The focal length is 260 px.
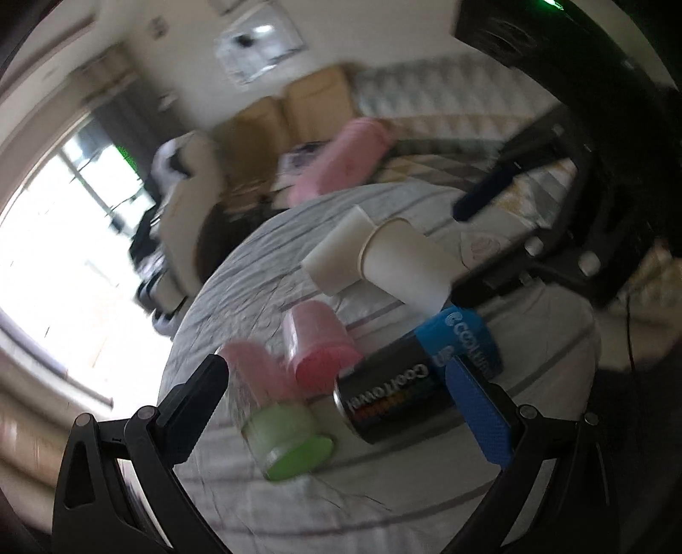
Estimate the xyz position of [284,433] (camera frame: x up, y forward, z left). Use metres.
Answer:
(-0.108, 0.162, 0.035)

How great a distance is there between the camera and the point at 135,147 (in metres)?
1.653

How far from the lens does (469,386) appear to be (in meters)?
0.084

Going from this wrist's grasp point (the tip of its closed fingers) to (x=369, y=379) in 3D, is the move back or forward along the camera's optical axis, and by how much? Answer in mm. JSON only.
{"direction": "forward", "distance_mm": 30}

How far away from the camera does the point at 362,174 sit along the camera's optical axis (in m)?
1.011

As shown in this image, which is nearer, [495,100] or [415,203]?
[415,203]

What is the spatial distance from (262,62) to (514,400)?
188.5 centimetres

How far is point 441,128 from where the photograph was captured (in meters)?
0.925

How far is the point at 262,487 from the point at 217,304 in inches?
11.44

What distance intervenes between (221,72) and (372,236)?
2.045 m

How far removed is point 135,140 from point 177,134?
18.61 inches

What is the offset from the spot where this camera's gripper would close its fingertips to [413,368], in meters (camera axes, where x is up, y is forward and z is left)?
(-0.019, 0.020, -0.049)

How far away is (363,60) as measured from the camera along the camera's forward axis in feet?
3.286

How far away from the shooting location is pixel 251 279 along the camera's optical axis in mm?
391

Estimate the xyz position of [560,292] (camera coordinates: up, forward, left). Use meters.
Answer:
(-0.010, 0.175, -0.209)

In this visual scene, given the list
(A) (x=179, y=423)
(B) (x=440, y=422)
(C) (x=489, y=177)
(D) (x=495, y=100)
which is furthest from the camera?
(D) (x=495, y=100)

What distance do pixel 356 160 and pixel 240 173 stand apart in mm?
1329

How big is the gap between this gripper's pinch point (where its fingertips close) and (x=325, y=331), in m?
0.083

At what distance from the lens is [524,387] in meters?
0.151

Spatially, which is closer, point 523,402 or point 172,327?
point 523,402

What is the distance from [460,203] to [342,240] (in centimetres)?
12.6

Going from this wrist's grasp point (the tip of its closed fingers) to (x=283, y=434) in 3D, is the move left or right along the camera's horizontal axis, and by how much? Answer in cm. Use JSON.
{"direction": "left", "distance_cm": 3.6}

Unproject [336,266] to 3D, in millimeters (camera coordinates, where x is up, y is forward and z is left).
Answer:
(15, 262, -1)

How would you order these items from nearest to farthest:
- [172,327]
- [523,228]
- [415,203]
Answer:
1. [523,228]
2. [415,203]
3. [172,327]

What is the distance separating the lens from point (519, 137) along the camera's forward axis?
12.8 cm

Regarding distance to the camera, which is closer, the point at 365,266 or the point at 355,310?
the point at 365,266

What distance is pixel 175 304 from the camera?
1.474 metres
